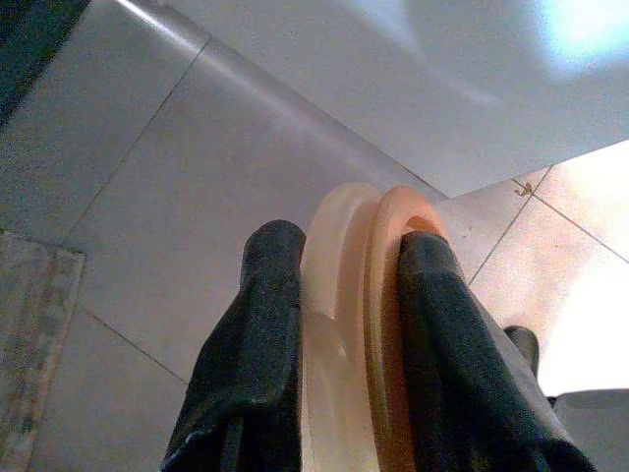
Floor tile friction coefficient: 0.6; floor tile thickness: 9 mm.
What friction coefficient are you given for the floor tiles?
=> The floor tiles' friction coefficient is given as 0.6.
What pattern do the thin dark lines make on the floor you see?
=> A grid of large square tiles
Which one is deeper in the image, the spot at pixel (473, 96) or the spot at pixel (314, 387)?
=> spot at pixel (473, 96)
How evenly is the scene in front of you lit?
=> It is uneven, with most of the floor in shade and bright, washed-out patches on the right.
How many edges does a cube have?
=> Twelve edges
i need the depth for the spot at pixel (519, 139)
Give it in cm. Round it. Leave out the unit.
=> 39
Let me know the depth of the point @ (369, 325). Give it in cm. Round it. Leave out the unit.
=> 7
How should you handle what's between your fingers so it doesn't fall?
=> Keep a steady, even grip on both sides and move slowly so that nothing slips out.
